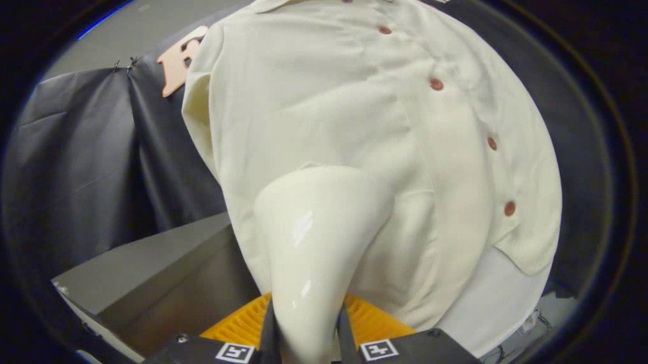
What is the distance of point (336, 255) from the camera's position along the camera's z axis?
4.36 inches

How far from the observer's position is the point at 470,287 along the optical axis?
5.53 inches

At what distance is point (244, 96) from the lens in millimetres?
170

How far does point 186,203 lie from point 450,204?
68.4 centimetres

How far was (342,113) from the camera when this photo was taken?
15.8 centimetres

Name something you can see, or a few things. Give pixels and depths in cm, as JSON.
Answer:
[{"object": "glossy white garment steamer", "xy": [315, 237], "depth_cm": 11.4}, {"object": "cream button-front shirt", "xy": [356, 116], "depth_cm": 15.8}]

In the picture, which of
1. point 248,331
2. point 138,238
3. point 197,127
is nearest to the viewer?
point 248,331

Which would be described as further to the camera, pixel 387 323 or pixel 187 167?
pixel 187 167

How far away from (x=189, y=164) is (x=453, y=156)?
660 millimetres

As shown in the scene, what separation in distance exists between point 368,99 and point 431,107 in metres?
0.06

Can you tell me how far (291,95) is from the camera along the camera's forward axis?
6.44 inches

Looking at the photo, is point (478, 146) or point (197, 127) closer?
point (478, 146)

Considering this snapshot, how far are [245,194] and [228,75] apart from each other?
14.5 centimetres

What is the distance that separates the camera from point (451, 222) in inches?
5.70

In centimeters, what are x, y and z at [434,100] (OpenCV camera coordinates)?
(9.8, -8.5, 15.1)

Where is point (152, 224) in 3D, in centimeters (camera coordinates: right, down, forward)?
(-55.2, 13.7, 49.0)

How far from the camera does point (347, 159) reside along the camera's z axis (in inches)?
6.09

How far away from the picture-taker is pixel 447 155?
148mm
